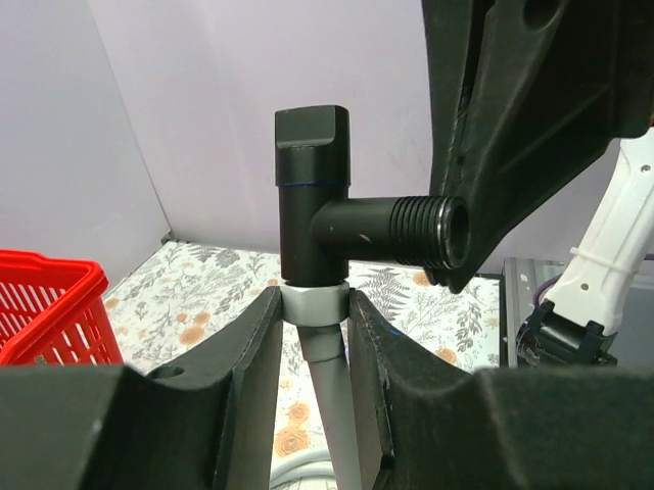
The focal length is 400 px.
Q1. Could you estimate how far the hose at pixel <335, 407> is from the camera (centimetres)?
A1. The camera is 13.7 cm from the hose at pixel <335, 407>.

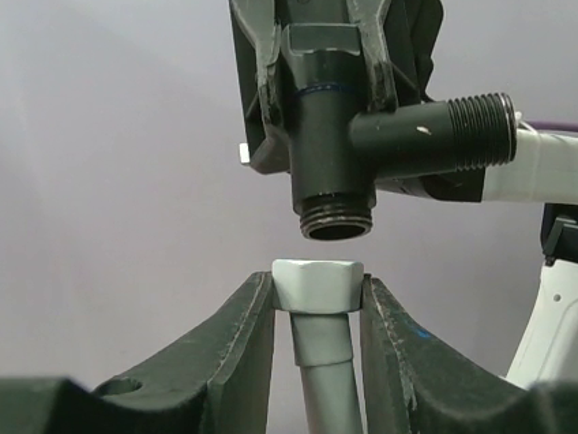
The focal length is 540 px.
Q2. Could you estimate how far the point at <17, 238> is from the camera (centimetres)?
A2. The camera is 78.3 cm from the point at <17, 238>.

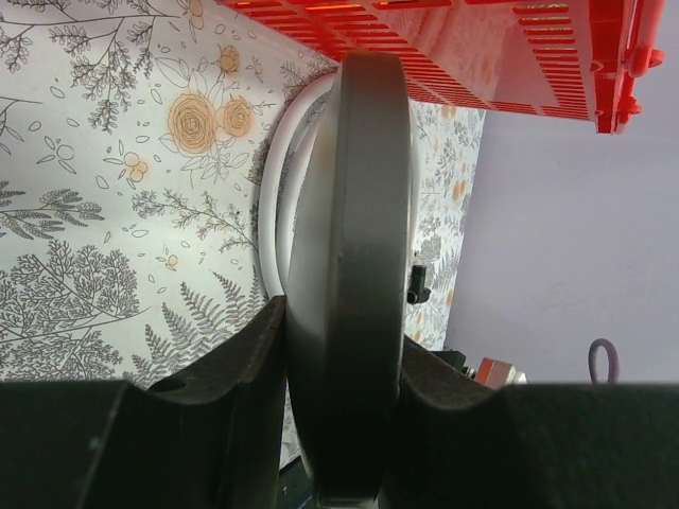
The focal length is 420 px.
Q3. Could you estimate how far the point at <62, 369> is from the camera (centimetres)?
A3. The camera is 23.5 cm from the point at <62, 369>.

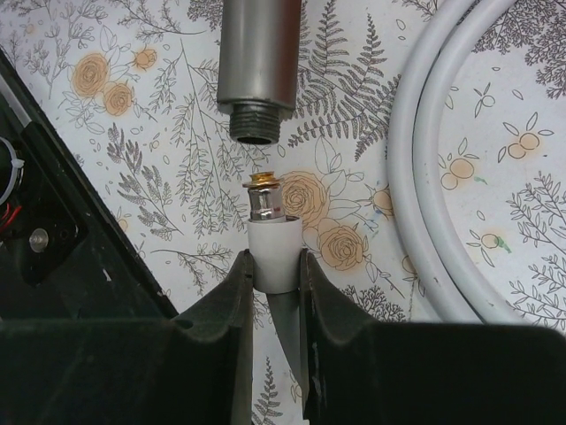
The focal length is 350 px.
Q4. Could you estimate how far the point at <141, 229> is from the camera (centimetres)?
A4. The camera is 25.8 cm from the point at <141, 229>.

